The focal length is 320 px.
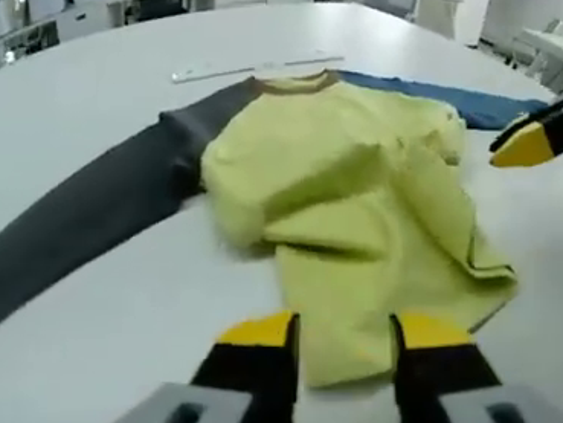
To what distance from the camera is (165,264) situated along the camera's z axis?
0.21 metres

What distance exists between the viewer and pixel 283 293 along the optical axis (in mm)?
197

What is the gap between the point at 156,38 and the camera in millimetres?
648

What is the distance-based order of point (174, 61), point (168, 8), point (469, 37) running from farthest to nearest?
point (469, 37) → point (168, 8) → point (174, 61)

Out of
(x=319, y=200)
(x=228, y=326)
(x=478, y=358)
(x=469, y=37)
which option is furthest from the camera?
(x=469, y=37)

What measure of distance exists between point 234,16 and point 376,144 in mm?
760

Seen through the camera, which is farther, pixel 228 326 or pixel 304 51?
pixel 304 51

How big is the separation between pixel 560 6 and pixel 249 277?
5301mm

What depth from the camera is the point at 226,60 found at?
50.6 centimetres

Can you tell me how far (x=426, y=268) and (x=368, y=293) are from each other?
1.84 inches

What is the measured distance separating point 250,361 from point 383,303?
12.4cm

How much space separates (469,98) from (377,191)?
307 mm

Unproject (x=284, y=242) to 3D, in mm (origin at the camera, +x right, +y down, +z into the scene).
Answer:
(2, 21, 224)

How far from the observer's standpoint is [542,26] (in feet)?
9.52

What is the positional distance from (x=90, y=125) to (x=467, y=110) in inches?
20.22

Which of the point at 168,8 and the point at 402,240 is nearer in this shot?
the point at 402,240

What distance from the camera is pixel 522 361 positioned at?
0.475ft

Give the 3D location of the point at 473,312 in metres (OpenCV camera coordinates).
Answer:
(0.122, 0.069, 0.176)

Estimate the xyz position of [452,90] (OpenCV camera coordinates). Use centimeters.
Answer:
(26.6, -19.0, 43.1)

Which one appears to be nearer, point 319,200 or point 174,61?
point 319,200

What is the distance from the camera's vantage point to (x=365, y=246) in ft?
0.71

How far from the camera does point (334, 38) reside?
621mm

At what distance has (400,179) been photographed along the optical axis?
23.5 cm
